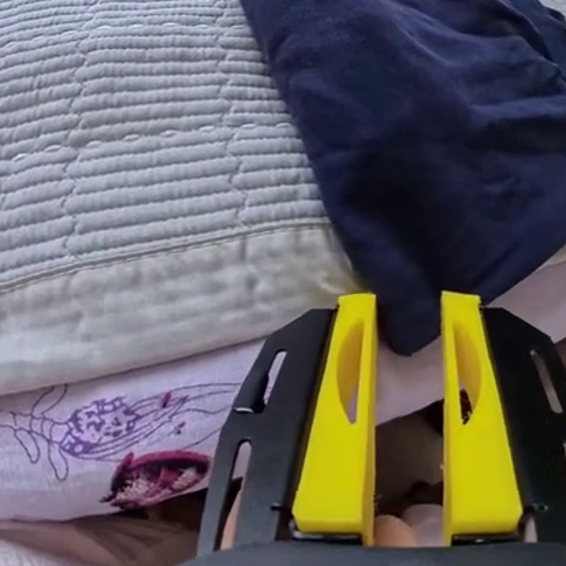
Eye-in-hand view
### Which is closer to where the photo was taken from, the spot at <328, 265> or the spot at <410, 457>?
The spot at <328, 265>.

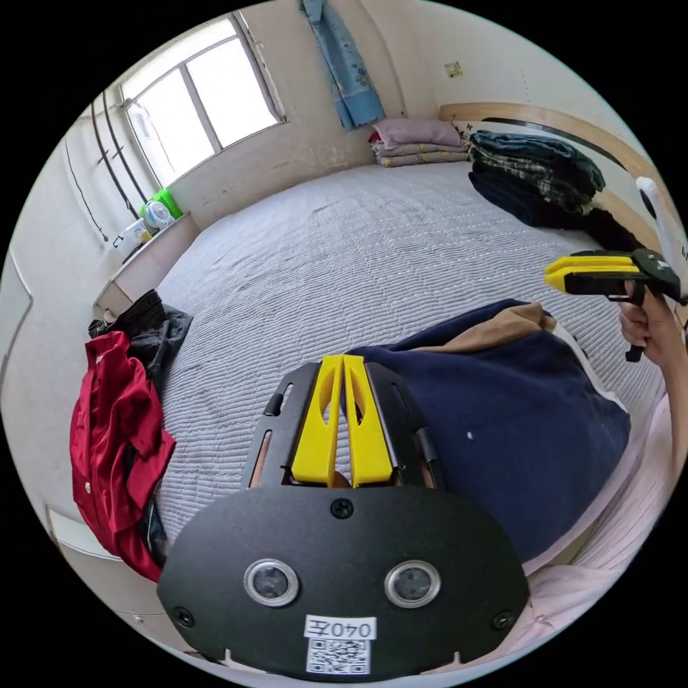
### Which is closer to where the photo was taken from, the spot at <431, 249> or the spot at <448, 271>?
The spot at <448, 271>.

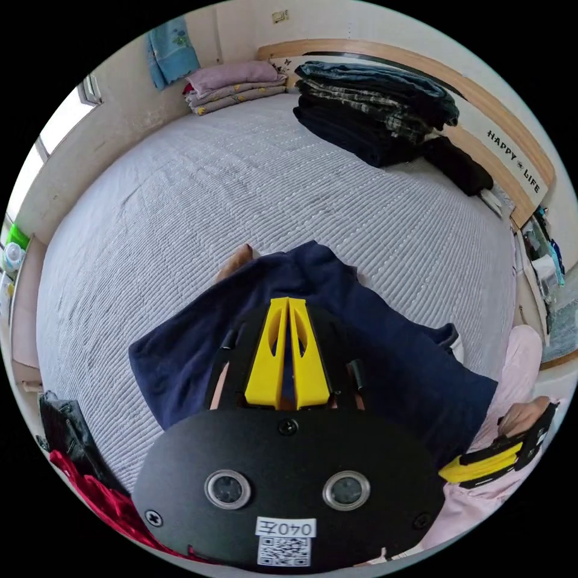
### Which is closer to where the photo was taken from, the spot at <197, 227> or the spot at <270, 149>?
The spot at <197, 227>.

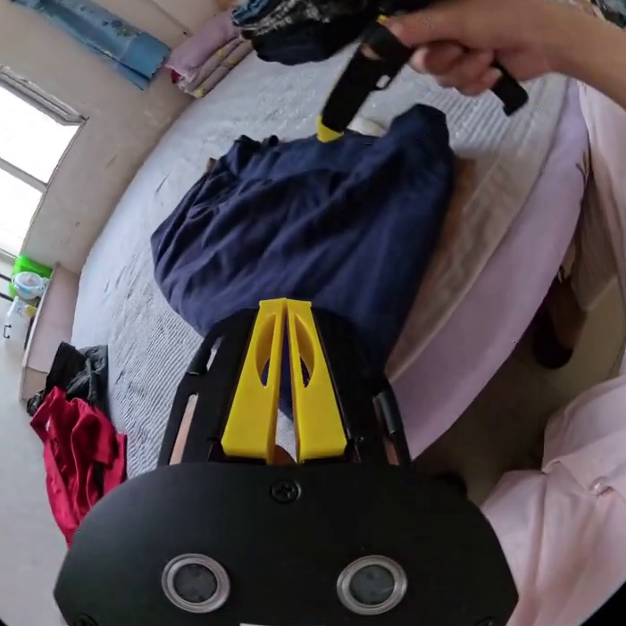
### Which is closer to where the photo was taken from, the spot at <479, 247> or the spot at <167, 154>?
The spot at <479, 247>.

